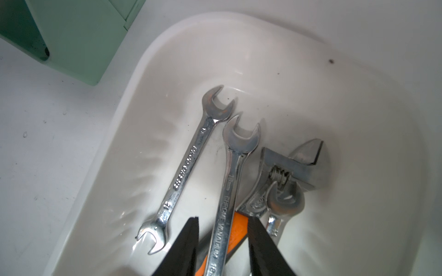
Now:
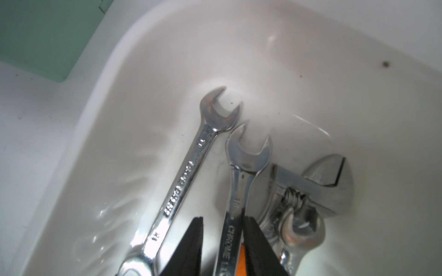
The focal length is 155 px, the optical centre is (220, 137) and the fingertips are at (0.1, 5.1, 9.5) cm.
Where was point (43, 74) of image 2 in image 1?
[83, 79]
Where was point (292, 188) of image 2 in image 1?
[277, 166]
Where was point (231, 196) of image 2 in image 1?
[227, 173]
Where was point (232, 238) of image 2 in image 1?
[227, 205]
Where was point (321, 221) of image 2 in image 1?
[301, 193]
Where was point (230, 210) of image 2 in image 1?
[225, 183]
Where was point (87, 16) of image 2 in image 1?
[114, 34]
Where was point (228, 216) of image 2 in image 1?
[224, 188]
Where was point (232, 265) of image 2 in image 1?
[227, 226]
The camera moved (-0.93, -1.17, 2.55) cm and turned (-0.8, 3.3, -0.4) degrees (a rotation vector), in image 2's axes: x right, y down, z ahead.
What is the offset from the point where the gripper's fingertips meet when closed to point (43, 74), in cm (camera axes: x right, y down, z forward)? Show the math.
Same point in image 1: (83, 79)
Lens distortion: small
Corrected for the turn = (83, 79) rotated by (0.8, -3.3, 0.4) degrees = (66, 72)
Parallax in x = 66 - 43 = 23 px
Pixels from centre = 66 - 220 = -154 px
Depth = (focal length × move right - pixels from centre × move ahead) / parallax = (155 × (-0.93) - (-154) × 2.55) / 23 = (-144.15 - (-392.7)) / 23 = 248.55 / 23 = 10.8 cm
Right of the camera ≈ -12.3 cm
Down from the camera ≈ -4.1 cm
From the fingertips = (right, down, depth) - fingertips = (-12.3, -4.1, 10.8) - (0.1, 5.1, 9.5) = (-12.4, -9.2, 1.3) cm
If I closed now, would that point be between the fingertips? no
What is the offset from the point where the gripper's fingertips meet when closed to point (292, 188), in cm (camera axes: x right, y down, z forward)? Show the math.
Same point in image 1: (277, 166)
Lens distortion: small
Corrected for the turn = (277, 166) rotated by (0.8, -3.3, 0.4) degrees = (267, 164)
Parallax in x = 267 - 292 = -25 px
Pixels from centre = 267 - 220 = 47 px
Depth = (focal length × move right - pixels from centre × move ahead) / parallax = (155 × (-0.93) - 47 × 2.55) / (-25) = (-144.15 - 119.85) / (-25) = -264 / (-25) = 10.6 cm
Right of the camera ≈ 5.0 cm
Down from the camera ≈ 3.3 cm
From the fingertips = (right, down, depth) - fingertips = (5.0, 3.3, 10.6) - (0.1, 5.1, 9.5) = (4.9, -1.8, 1.1) cm
If I closed now, would that point be between the fingertips? no
